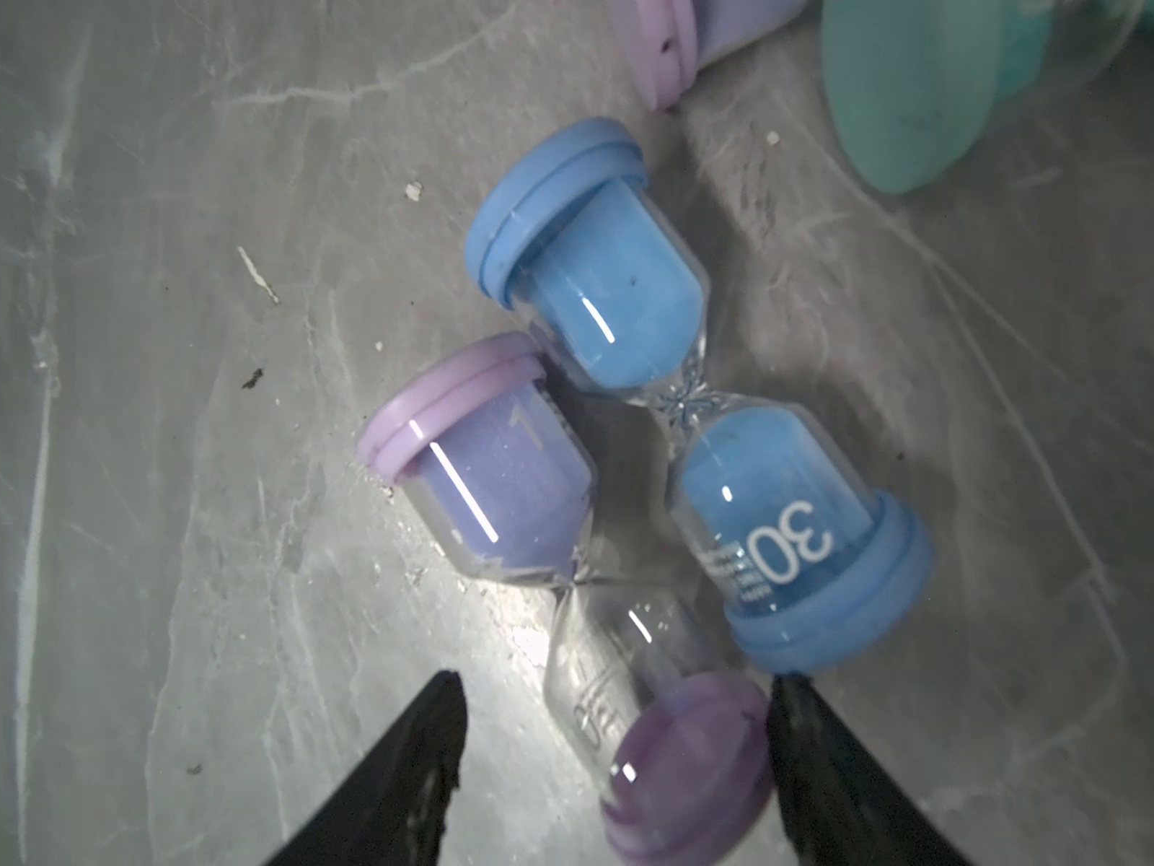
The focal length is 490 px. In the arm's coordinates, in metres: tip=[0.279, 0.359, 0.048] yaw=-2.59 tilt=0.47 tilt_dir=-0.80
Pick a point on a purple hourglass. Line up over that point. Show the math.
Purple hourglass: pixel (561, 561)
Going straight down, the gripper lands at: (617, 696)
Error right in the image ≈ -0.013 m
Error up in the image ≈ 0.023 m
Image right, in the arm's axes = (cos(yaw), sin(yaw)) = (cos(-2.59), sin(-2.59)) = (-0.852, -0.524)
Image up, in the arm's axes = (-sin(yaw), cos(yaw)) = (0.524, -0.852)
Move = error right × image right + error up × image up = -0.013 × (-0.852, -0.524) + 0.023 × (0.524, -0.852) = (0.023, -0.013) m
New position = tip + move = (0.279, 0.359) + (0.023, -0.013) = (0.302, 0.346) m
Length of the move = √(0.023² + (-0.013)²) = 0.026 m
Already lined up (within 0.02 m)? 0.026 ≥ 0.02, so no
